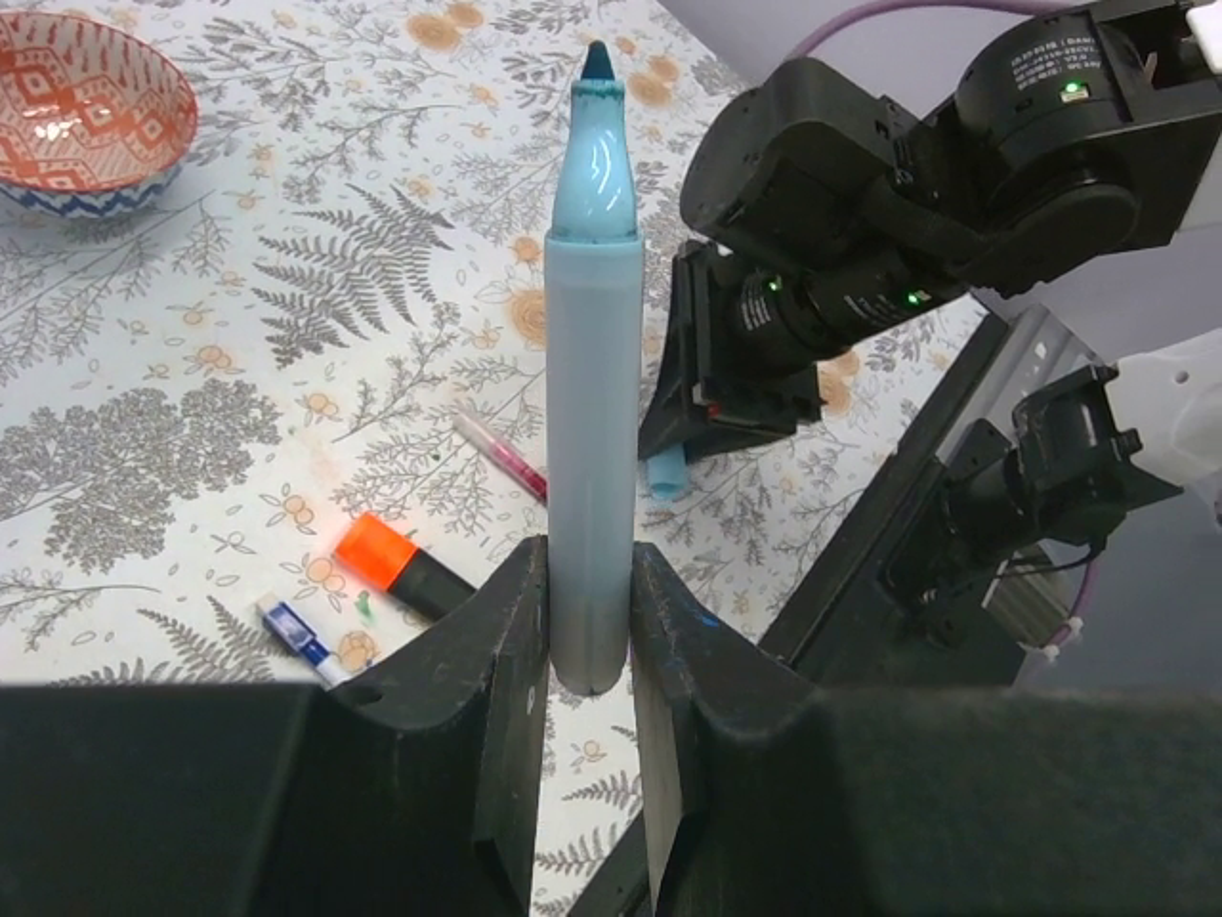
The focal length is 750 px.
When the orange cap at (371, 549) and the light blue cap at (669, 467) are slid together sideways, which edge of the orange cap at (371, 549) makes contact, right or left? right
To set a cup at the far left of the pair in the image, next to which object should it go, the light blue cap at (669, 467) or the orange cap at (371, 549)? the orange cap
